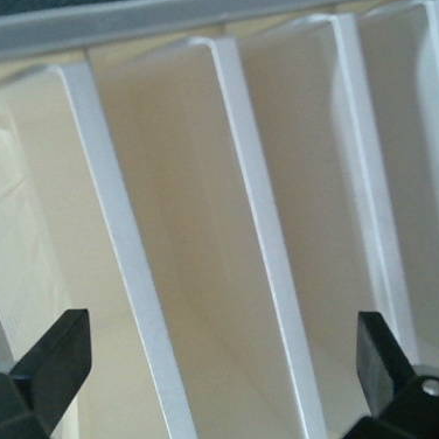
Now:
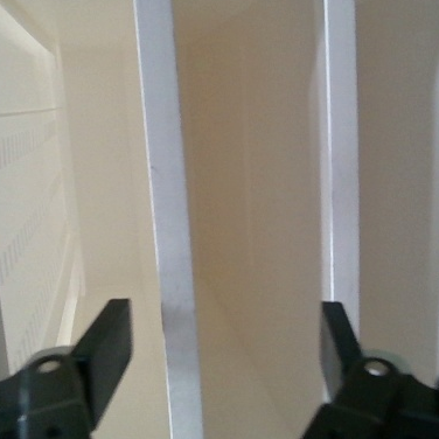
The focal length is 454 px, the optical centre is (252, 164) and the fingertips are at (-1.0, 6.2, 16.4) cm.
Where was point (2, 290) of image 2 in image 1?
[13, 345]
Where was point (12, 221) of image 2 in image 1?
[8, 289]
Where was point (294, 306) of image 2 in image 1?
[257, 313]
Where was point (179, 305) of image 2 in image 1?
[155, 333]
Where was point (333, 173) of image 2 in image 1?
[255, 207]
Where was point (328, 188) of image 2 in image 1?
[255, 219]
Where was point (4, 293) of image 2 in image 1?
[14, 348]
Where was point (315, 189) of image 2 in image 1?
[248, 220]
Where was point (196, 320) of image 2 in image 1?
[171, 342]
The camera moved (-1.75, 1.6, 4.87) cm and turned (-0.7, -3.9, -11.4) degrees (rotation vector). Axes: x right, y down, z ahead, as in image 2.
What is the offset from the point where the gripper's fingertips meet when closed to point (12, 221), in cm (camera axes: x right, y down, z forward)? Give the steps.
In image 1: (8, 289)
Lens distortion: small, but the point shifts too little to triangulate reliably
Depth ≈ 22.4 cm
Right of the camera ≈ -12.0 cm
Down from the camera ≈ 2.8 cm
Offset = (right, down, depth) − fingertips = (-12.0, 2.8, 22.4) − (-1.0, 6.2, 16.4) = (-11.0, -3.4, 6.0) cm
If I closed now, would that point be between the fingertips? no
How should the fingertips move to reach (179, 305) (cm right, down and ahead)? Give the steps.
In image 1: (155, 333)
Lens distortion: small
With the camera's turn undone = (155, 333) rotated by (0.7, 3.9, 11.4) degrees = (157, 305)
Shift in x = 157 − 179 = -22 px
Pixels from centre = 157 − 252 = -95 px
Depth = (focal length × move right − pixels from centre × move ahead) / shift = (454 × (-1.75) − (-95) × 4.87) / (-22) = (-794.5 − (-462.65)) / (-22) = -331.85 / (-22) = 15.1 cm
Right of the camera = (x − centre x) × depth / focal length = (179 − 252) × 15.1 / 454 = -2.4 cm
Down from the camera = (y − centre y) × depth / focal length = (305 − 164) × 15.1 / 454 = 4.7 cm
Offset = (right, down, depth) − fingertips = (-2.4, 4.7, 15.1) − (-1.0, 6.2, 16.4) = (-1.4, -1.5, -1.3) cm
If I closed now, would that point be between the fingertips? maybe
